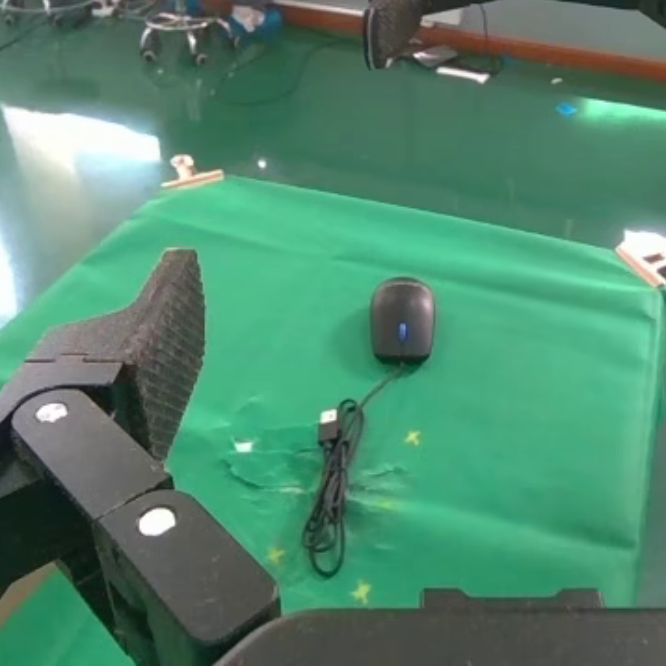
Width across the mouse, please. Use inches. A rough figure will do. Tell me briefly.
The mouse is roughly 2 inches across.
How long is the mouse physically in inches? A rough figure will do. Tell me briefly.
Based on the photo, the length of the mouse is estimated at 3 inches.
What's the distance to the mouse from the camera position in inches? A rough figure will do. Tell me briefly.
Relative to the camera, the mouse sits at a depth of 29 inches.
